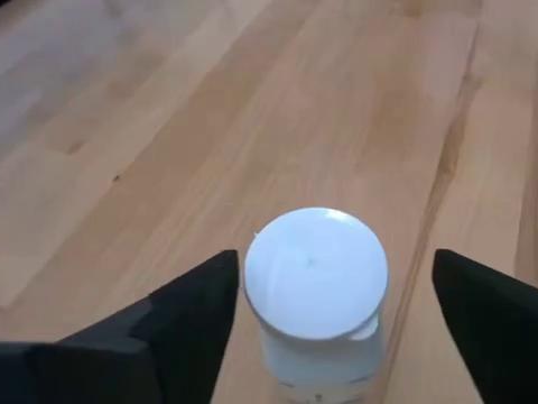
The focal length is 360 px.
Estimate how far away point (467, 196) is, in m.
0.203
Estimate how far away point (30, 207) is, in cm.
22.5
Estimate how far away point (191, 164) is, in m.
0.235
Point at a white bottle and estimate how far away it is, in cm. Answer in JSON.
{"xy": [316, 264], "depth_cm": 9.7}
